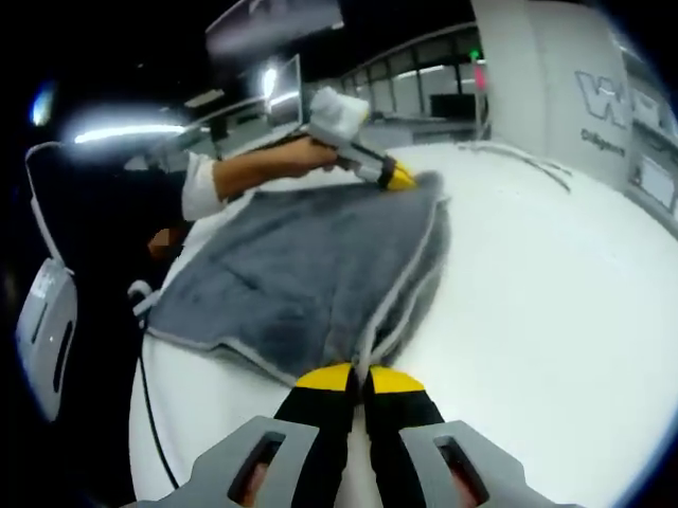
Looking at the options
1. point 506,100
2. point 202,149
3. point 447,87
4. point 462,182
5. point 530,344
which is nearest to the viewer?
point 530,344

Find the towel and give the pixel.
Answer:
[297, 265]

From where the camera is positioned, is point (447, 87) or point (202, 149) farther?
point (202, 149)

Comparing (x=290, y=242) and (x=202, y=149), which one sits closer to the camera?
(x=290, y=242)

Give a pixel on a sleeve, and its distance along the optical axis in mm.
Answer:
(201,180), 290 mm

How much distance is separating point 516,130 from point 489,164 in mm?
2108

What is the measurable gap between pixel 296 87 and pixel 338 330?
0.679 metres

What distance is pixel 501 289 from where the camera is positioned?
0.528 ft

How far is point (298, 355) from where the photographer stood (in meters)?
0.138

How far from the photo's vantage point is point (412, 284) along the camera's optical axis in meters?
0.166

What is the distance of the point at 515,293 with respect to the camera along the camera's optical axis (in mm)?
153

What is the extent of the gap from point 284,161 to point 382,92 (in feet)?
16.918

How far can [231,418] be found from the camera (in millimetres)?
108

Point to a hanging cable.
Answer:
(149, 413)

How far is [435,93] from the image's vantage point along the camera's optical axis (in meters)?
2.859

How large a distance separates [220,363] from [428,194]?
316mm

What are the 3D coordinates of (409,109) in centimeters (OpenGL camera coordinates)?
(112.6, 305.1, -359.1)

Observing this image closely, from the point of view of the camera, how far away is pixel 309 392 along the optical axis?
3.19 inches

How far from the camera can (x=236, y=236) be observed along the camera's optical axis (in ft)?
0.982

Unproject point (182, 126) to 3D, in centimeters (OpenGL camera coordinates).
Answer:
(-387.0, 312.1, -326.9)
